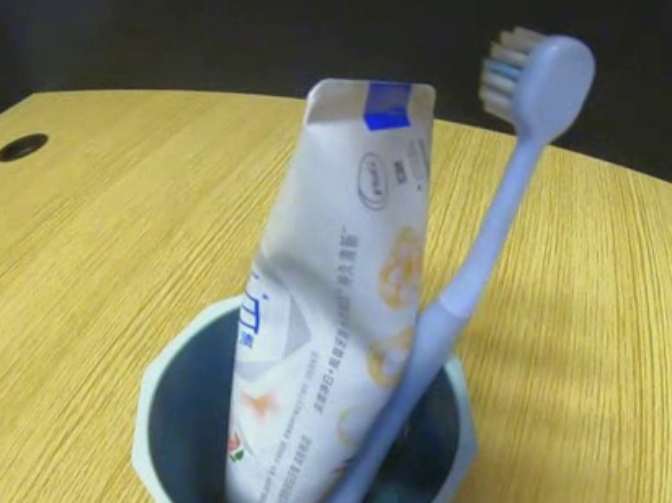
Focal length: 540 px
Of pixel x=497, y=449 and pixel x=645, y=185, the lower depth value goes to pixel x=497, y=449.
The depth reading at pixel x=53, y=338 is 0.285 metres.
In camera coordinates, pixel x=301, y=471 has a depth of 0.108 metres.
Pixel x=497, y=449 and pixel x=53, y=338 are 0.264 metres apart.
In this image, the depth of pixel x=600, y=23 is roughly 0.343 metres.
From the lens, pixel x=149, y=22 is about 0.482 metres away.
